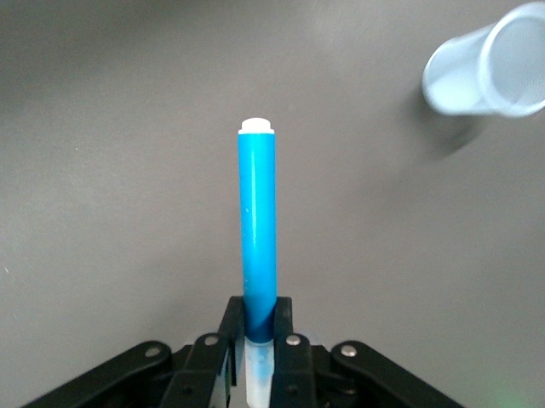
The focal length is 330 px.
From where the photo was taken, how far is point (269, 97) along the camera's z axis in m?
0.37

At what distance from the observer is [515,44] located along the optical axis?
307 millimetres

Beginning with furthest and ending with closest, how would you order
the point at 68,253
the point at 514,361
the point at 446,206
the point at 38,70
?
the point at 514,361 → the point at 446,206 → the point at 68,253 → the point at 38,70

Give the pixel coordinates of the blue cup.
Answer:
(490, 71)

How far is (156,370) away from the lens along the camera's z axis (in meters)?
0.10

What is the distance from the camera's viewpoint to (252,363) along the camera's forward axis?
0.490 feet

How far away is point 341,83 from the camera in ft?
1.23

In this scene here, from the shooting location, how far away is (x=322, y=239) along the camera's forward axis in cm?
40.8

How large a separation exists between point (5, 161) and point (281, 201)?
307 mm

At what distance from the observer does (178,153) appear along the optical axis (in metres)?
0.37

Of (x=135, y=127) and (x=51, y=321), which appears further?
(x=51, y=321)

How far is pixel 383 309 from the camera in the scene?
43.6 cm

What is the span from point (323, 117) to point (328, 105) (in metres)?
0.01

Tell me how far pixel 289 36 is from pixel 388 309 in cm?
36.1

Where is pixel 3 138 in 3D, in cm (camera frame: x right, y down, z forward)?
(-29.2, -7.2, 35.2)

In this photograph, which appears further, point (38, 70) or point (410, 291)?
point (410, 291)

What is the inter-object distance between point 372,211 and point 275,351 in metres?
0.32

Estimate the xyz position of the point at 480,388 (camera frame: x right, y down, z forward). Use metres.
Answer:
(0.301, 0.268, 0.478)

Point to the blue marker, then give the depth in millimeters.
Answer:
(257, 230), 138 millimeters
